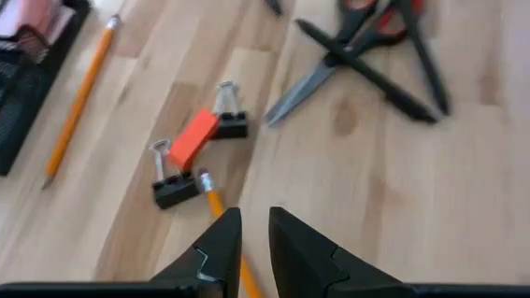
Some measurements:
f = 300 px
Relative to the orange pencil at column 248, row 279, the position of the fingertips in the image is higher.
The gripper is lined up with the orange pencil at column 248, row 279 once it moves 0.0 inches left and 3.3 inches down.
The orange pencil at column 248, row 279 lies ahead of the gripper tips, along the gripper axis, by 2.8 inches.
